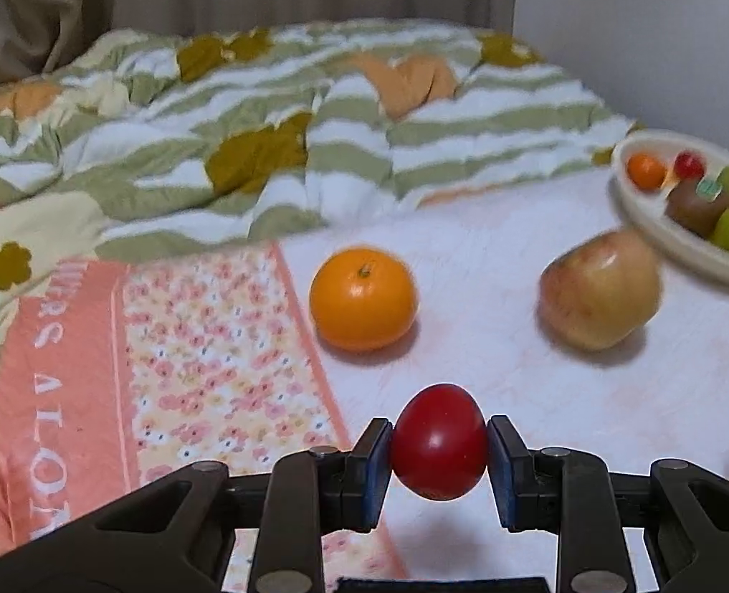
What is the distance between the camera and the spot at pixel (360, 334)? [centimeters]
27.7
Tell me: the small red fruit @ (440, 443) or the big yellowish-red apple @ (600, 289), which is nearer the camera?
small red fruit
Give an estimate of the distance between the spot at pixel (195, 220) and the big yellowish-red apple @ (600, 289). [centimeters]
54.3
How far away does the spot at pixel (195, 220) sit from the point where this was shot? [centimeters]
67.1
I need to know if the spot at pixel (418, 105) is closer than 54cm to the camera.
no
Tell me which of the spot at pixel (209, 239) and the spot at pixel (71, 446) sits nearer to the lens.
spot at pixel (71, 446)
